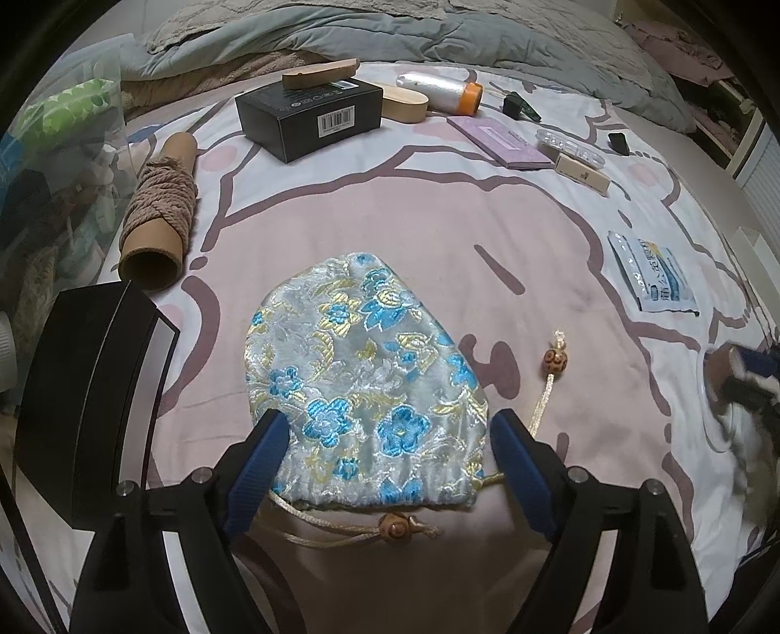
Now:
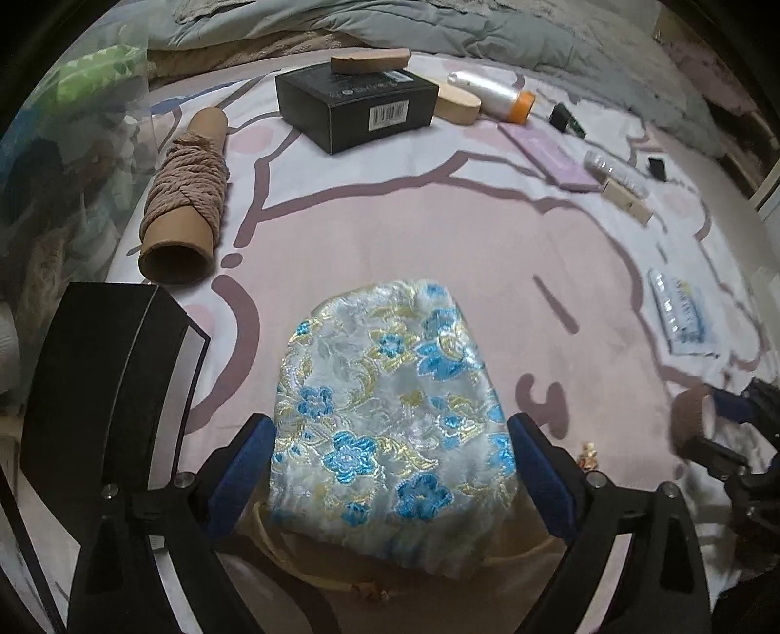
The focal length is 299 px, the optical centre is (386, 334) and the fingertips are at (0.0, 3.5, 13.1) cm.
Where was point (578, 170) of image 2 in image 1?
[529, 150]
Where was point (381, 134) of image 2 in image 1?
[333, 139]
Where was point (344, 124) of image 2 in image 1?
[295, 134]
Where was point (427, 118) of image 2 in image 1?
[376, 120]
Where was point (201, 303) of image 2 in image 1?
[173, 302]
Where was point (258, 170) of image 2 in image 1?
[223, 185]
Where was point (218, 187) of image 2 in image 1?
[186, 201]
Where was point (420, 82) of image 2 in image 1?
[365, 87]
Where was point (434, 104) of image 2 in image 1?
[380, 106]
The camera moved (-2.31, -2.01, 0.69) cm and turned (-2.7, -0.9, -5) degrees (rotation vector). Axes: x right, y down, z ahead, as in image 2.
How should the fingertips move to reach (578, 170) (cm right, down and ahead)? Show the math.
Same point in image 1: (529, 150)
Lens distortion: too large to triangulate
Depth ≈ 20.1 cm
Right of the camera ≈ 17.5 cm
Down from the camera ≈ -15.0 cm
Offset = (right, down, depth) − fingertips = (17.5, -15.0, 20.1) − (0.0, 3.5, 13.1) = (17.5, -18.5, 7.0) cm
Between the fingers? no
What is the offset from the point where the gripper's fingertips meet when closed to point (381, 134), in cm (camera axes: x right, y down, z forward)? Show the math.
Same point in image 1: (333, 139)
Lens distortion: too large to triangulate
Depth ≈ 19.4 cm
Right of the camera ≈ -0.4 cm
Down from the camera ≈ -15.4 cm
Offset = (right, down, depth) − fingertips = (-0.4, -15.4, 19.4) − (0.0, 3.5, 13.1) = (-0.4, -18.9, 6.3) cm
Between the fingers? no
